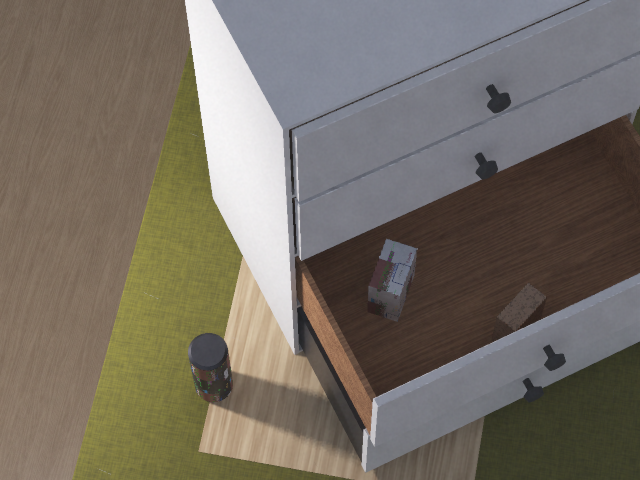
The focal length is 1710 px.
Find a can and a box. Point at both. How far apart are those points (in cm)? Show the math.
Can: pixel (210, 367), depth ≈ 224.5 cm
Box: pixel (520, 312), depth ≈ 214.2 cm
Gap in the image plane ≈ 40.2 cm
Depth gap = 224.5 - 214.2 = 10.3 cm
Total distance = sqrt(gap in the image plane^2 + depth gap^2) = sqrt(40.2^2 + 10.3^2) = 41.5 cm
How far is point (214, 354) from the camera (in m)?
2.25
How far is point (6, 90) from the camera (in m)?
3.51
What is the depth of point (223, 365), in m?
2.26
